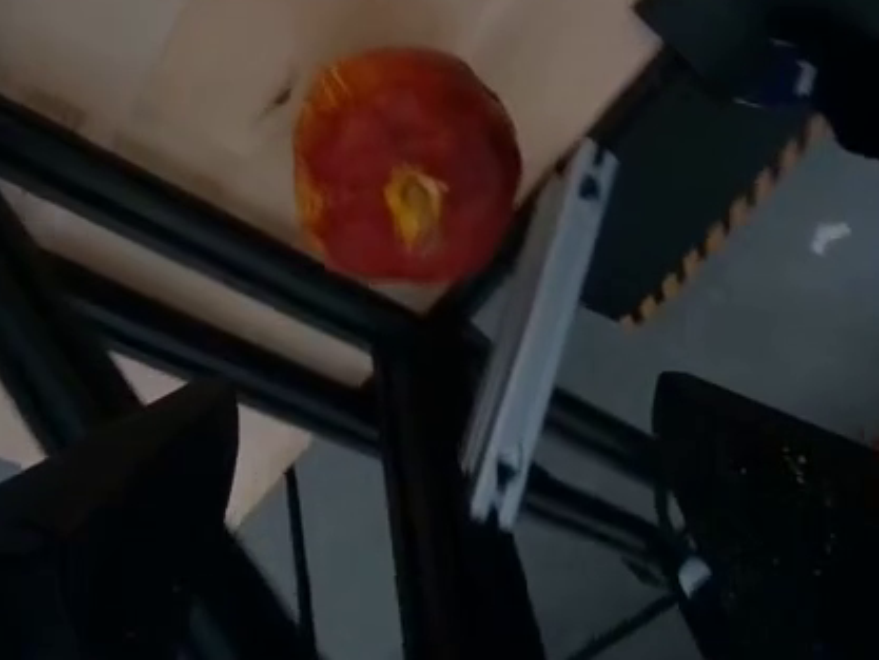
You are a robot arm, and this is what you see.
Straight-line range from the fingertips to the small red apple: 0.102 metres.
